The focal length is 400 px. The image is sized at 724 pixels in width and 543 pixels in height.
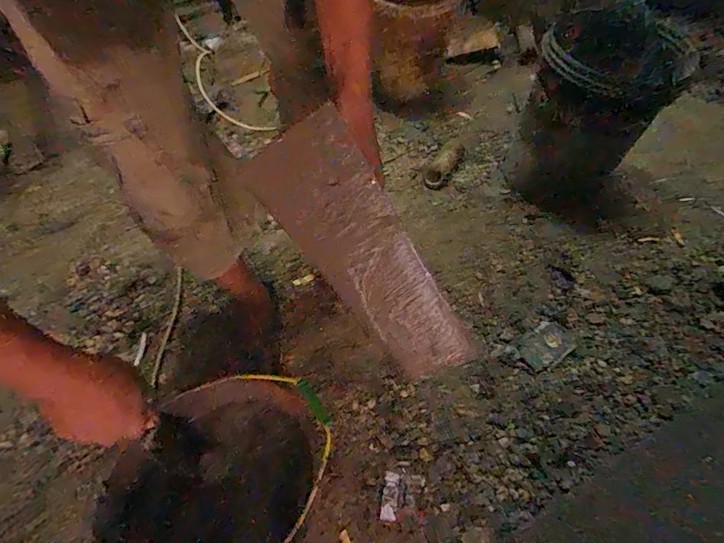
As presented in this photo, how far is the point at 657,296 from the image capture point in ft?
2.97

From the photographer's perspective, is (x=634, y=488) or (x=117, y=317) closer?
(x=634, y=488)

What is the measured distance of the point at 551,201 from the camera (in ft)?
3.46

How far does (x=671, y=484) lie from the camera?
698 mm

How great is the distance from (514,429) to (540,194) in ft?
1.98

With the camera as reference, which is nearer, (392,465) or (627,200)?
(392,465)

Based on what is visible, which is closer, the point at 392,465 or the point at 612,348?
the point at 392,465

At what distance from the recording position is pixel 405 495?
71.7cm

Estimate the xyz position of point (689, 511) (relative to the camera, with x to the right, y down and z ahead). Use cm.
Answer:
(54.2, 39.8, 66.7)

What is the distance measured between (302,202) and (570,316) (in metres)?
0.70

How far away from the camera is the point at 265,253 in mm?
1013

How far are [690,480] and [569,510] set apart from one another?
21.0cm

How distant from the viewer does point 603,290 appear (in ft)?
3.14

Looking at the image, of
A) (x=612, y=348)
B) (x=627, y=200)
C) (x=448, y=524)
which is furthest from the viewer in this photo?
(x=627, y=200)

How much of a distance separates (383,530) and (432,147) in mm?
972

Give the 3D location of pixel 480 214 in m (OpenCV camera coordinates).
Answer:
(0.325, -0.155, 1.105)

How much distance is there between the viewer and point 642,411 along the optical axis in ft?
2.58

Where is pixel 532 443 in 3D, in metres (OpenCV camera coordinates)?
(0.325, 0.327, 0.767)

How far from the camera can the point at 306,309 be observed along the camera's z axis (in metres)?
0.95

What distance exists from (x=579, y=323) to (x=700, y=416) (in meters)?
0.26

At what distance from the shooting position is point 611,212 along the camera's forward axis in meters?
0.98

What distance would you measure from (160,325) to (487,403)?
2.396 feet

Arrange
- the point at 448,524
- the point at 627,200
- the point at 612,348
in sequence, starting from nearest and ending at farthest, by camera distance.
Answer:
1. the point at 448,524
2. the point at 612,348
3. the point at 627,200
